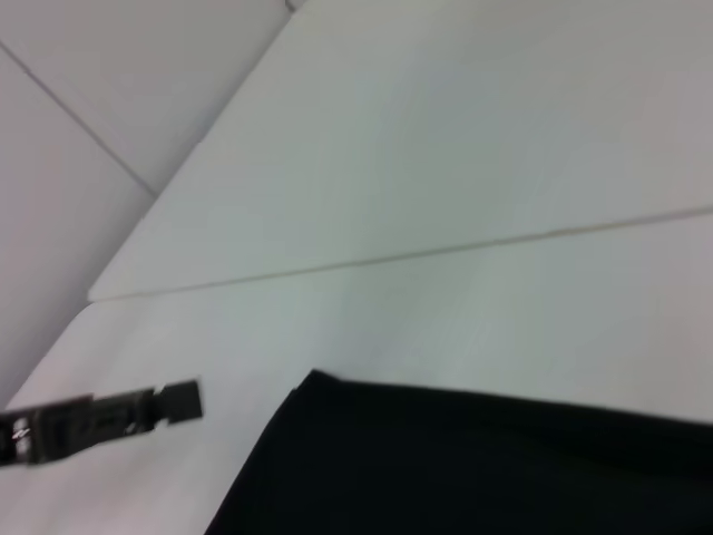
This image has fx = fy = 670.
Q: depth from camera for the surface at (231, 464)
A: 41.1 cm
Q: Report the depth value at the surface at (187, 270).
A: 65.2 cm
Q: Give me the range from the camera to the shirt seen at (480, 467).
A: 29.5 cm
Q: Compared with the surface at (582, 324), is the surface at (646, 94) farther from the camera? (yes/no)
A: Yes
Q: Depth of the surface at (427, 342) from the viewer?
A: 38.0 cm
Q: What's the as-the-crow-flies distance from the surface at (427, 342) to the shirt seen at (480, 467)?
A: 9.7 cm
